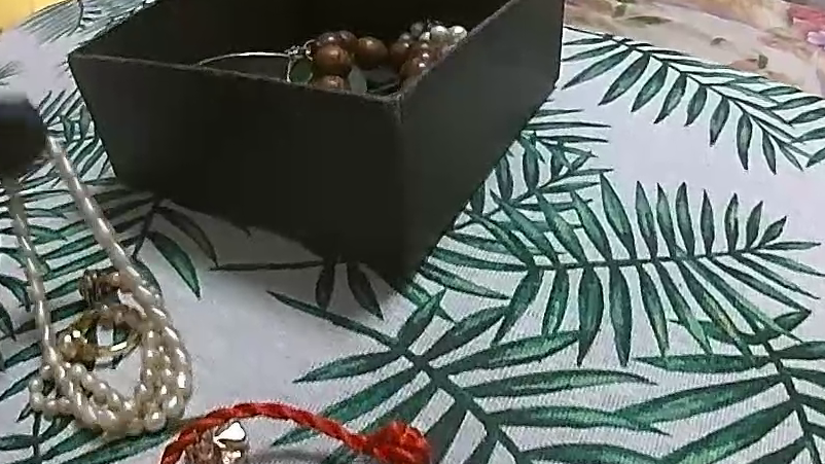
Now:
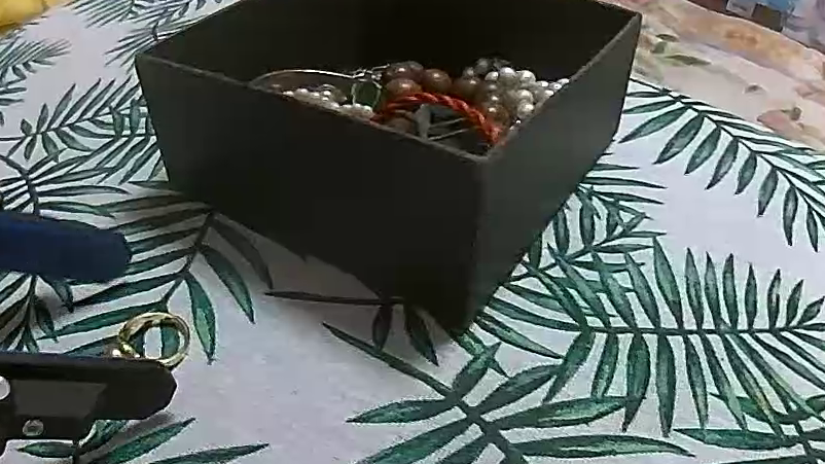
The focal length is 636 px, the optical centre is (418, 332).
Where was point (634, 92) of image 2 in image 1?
[574, 40]
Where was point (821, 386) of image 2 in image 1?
[789, 304]
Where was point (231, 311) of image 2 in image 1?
[179, 290]
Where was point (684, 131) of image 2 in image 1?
[629, 71]
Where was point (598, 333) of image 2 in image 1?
[546, 271]
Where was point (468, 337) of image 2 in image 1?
[412, 288]
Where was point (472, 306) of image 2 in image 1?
[412, 256]
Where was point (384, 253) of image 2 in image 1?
[319, 213]
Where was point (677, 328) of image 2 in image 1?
[630, 259]
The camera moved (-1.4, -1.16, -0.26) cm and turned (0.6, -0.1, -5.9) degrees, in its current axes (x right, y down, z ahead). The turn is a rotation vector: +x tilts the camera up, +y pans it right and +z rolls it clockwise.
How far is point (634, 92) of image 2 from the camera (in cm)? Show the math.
Same point in image 1: (574, 40)
Lens distortion: too large to triangulate
Estimated depth ≈ 27.3 cm
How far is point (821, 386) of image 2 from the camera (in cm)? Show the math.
Same point in image 1: (789, 304)
Lens distortion: too large to triangulate
Estimated depth ≈ 16.5 cm
